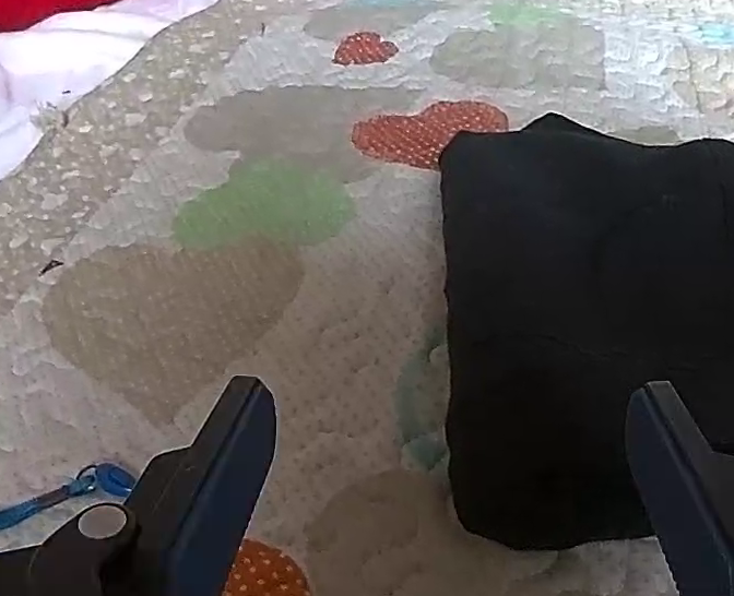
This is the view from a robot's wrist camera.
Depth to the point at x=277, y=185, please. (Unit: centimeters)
36.0 cm

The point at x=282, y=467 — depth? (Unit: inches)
9.1 in

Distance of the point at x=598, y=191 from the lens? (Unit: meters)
0.268 m

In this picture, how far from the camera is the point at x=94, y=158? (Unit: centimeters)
40.4 cm

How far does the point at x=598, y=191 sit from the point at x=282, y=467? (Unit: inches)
6.6 in

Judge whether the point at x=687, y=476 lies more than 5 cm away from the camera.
Yes

